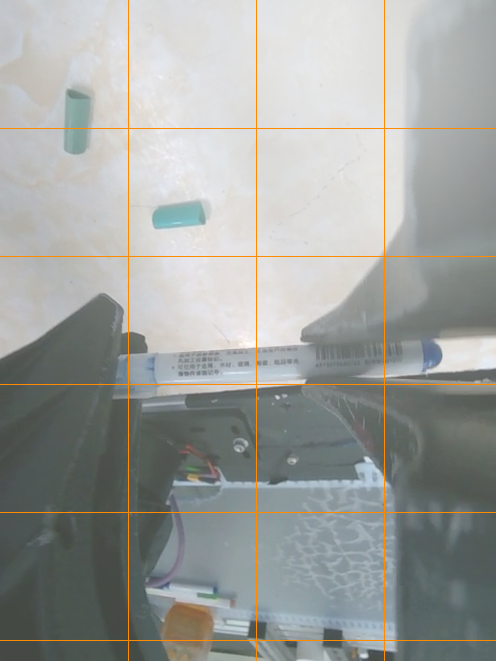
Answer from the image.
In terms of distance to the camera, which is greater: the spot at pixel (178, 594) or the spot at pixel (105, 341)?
spot at pixel (178, 594)

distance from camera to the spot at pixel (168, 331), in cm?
33.7

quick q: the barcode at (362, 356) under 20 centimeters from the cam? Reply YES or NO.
YES

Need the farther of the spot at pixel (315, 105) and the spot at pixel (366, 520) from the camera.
spot at pixel (366, 520)

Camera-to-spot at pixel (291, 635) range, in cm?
70.5

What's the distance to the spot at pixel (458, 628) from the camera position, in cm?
3.0

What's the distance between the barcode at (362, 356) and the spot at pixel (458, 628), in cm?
11.0

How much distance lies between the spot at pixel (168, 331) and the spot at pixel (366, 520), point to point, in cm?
28.3

